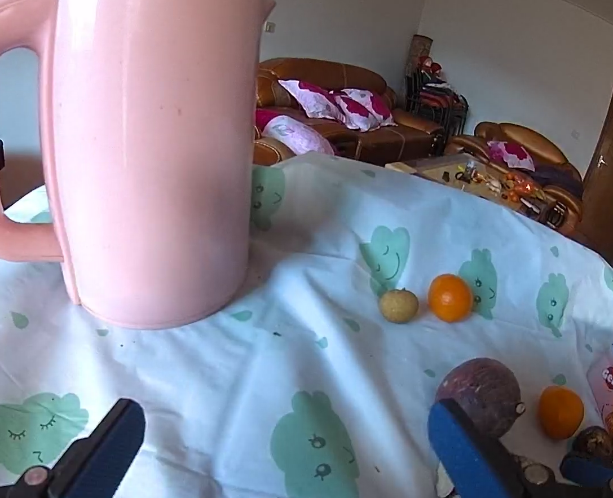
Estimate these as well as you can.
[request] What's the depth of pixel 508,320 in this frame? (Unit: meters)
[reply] 0.27 meters
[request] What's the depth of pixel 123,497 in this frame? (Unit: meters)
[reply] 0.11 meters
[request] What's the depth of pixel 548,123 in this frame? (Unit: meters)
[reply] 3.23 meters
